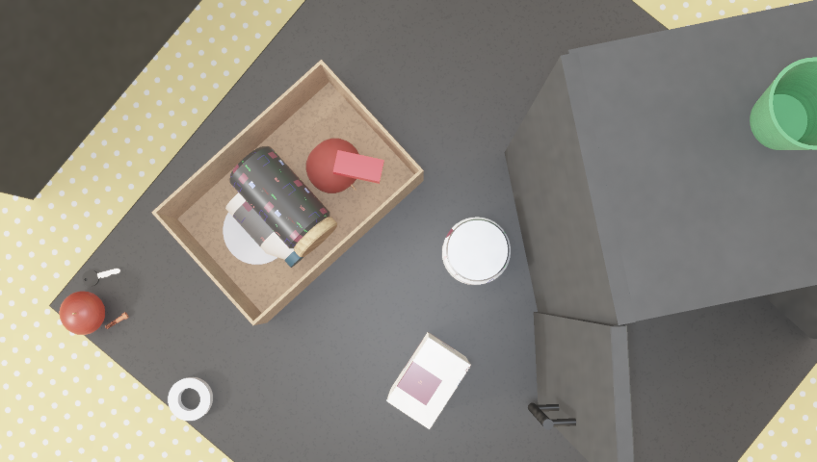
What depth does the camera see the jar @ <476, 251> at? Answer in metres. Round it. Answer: approx. 1.3 metres
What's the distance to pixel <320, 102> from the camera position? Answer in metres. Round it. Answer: approx. 1.5 metres
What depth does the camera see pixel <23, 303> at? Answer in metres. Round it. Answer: approx. 2.1 metres
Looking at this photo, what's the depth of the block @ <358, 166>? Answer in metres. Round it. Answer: approx. 1.4 metres
